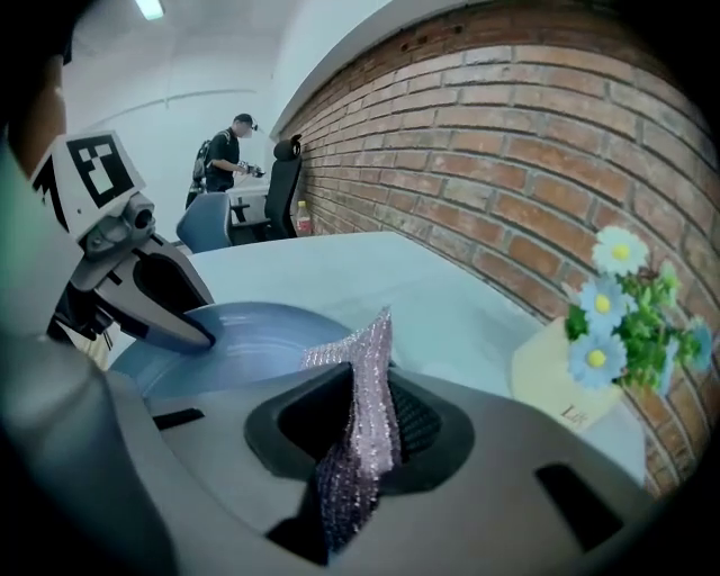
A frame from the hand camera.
the spot at <236, 333> z distance from camera (centimeters): 13.1
Euclidean distance the spot at <423, 147> to the spot at <212, 316> (centimeters): 52.6
est. distance the spot at <366, 239> to the spot at <446, 260> (centimeters): 19.8
the spot at <366, 239> distance from viewpoint (centimeters): 41.3
nearer the camera, the spot at <212, 316> or the spot at <401, 167>: spot at <212, 316>
camera-to-spot at <423, 147> distance (centimeters): 35.2
depth at the spot at <389, 251> (centimeters): 36.8
